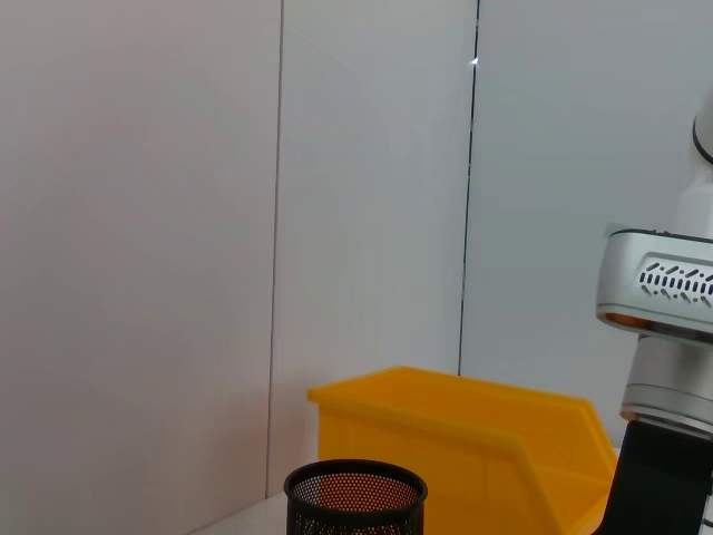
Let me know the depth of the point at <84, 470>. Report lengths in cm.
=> It's about 45.8 cm away.
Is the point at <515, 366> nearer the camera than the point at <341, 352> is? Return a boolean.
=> false
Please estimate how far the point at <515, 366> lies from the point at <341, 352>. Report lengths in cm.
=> About 30.7 cm.
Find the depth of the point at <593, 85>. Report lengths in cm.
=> Looks like 85.1 cm.
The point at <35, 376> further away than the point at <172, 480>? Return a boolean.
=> false
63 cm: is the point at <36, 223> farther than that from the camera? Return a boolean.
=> false
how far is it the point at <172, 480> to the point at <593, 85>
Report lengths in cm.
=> They're about 67.3 cm apart.
